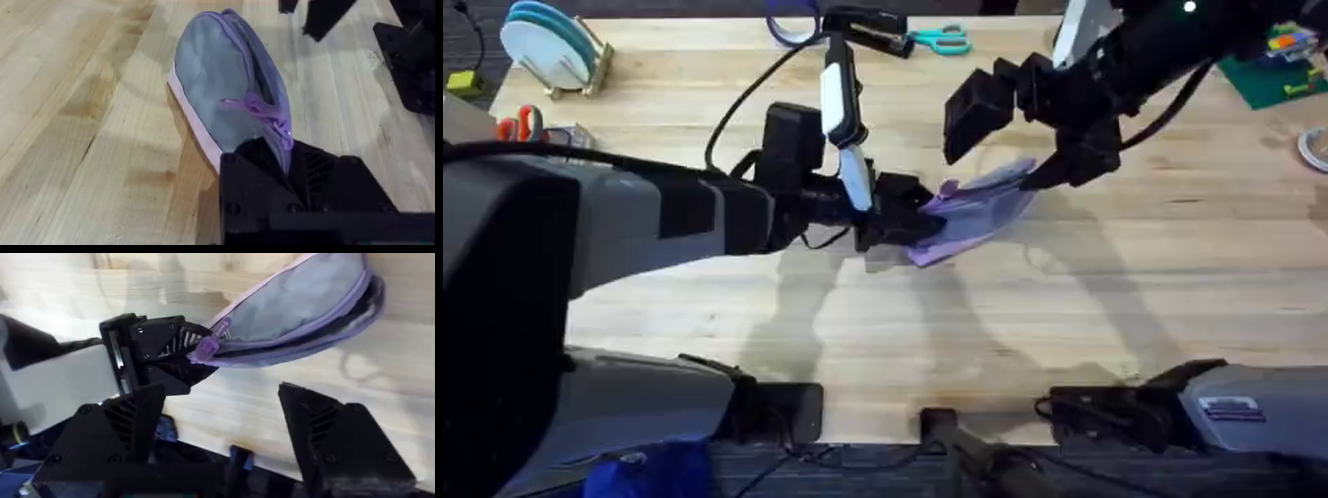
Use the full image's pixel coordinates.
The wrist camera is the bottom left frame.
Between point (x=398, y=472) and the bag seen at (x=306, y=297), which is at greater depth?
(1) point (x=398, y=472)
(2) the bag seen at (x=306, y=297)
(2) the bag seen at (x=306, y=297)
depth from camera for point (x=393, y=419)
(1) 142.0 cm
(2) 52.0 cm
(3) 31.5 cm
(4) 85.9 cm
(3) 31.5 cm
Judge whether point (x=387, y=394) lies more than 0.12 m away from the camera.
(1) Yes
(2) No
(1) Yes
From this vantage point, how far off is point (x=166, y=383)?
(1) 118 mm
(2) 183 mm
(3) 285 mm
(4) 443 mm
(3) 285 mm
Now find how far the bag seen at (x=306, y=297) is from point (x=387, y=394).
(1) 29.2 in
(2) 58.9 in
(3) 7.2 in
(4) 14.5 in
(3) 7.2 in
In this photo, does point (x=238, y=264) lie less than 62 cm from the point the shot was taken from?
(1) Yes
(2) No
(1) Yes
